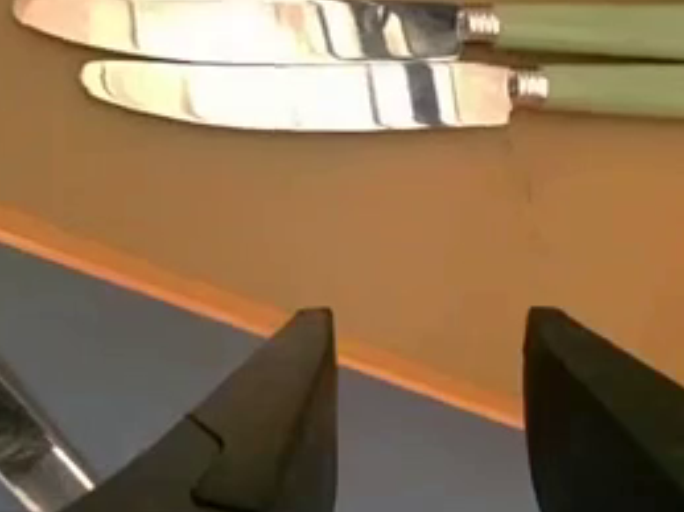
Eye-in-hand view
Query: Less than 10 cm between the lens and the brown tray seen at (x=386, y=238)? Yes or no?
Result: No
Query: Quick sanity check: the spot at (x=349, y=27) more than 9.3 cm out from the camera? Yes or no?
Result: Yes
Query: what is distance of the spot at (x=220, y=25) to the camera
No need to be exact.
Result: 22 cm
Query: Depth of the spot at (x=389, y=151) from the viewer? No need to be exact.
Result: 23 cm
